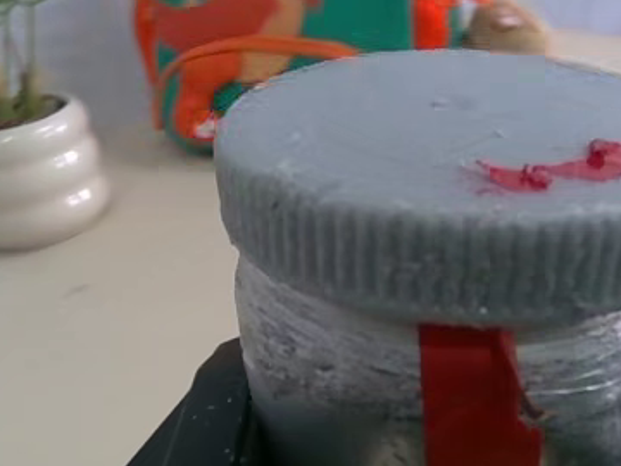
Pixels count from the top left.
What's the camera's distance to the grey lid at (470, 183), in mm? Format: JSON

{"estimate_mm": 56}

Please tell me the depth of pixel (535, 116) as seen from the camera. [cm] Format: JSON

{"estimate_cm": 6.8}

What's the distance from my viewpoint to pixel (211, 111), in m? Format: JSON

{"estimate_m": 0.545}

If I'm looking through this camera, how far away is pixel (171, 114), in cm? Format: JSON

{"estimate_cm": 56.3}

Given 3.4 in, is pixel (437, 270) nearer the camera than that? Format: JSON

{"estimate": true}

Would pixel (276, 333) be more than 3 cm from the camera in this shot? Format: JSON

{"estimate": true}

